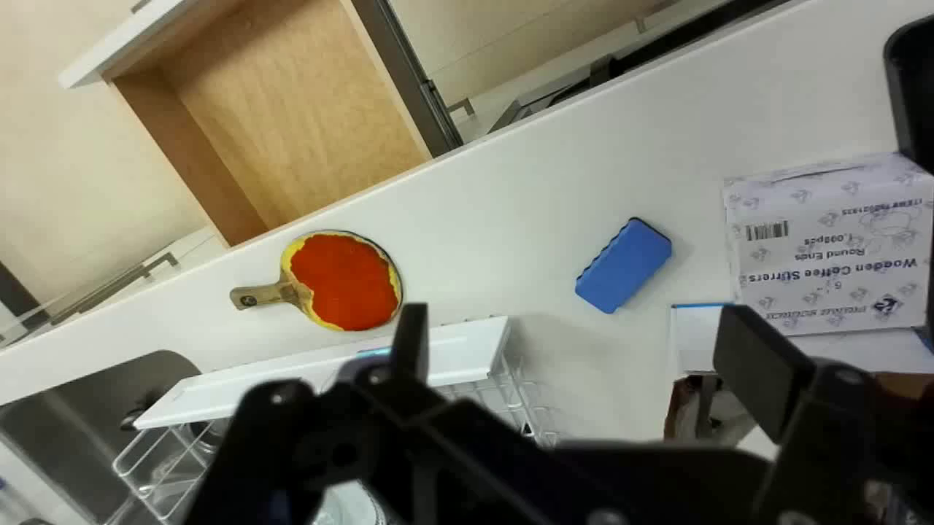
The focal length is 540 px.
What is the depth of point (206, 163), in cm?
93.4
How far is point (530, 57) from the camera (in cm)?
130.4
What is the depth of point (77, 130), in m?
1.632
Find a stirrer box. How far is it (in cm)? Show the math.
Location: (825, 247)
Edge pixels: (826, 163), (838, 332)
Size in the image = sqrt((838 - 826)^2 + (332 - 163)^2) = 169 px
Actual size ≈ 14.7 cm
Depth = focal length * actual size / size in the image = 540 * 14.7 / 169 = 47.0 cm
